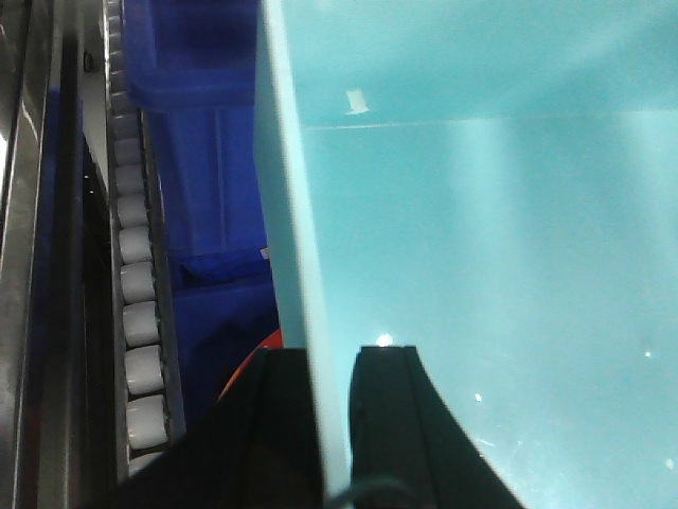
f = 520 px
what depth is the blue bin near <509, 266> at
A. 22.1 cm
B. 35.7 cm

A.

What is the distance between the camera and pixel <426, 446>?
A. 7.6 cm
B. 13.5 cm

A.

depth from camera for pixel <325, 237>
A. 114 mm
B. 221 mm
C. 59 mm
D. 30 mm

B.

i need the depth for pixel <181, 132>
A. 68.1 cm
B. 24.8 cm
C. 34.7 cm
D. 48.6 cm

C.

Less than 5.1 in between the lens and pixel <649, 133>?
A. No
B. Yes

A.

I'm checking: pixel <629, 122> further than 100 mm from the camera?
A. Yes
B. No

A.

